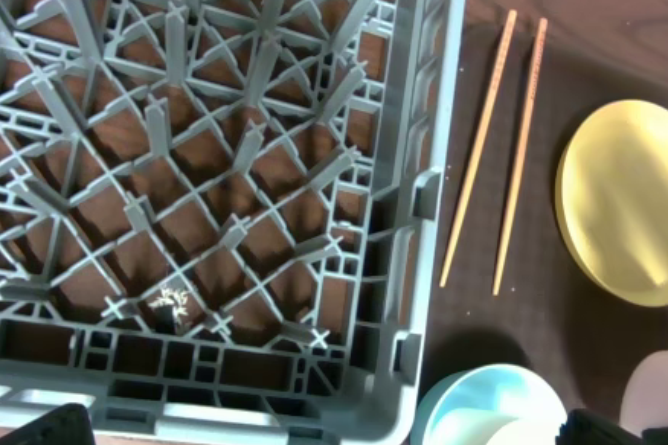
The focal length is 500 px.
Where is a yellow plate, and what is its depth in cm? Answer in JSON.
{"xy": [639, 201], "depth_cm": 44.9}
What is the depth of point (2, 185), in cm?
30.5
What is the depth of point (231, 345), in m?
0.330
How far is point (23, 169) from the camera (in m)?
0.305
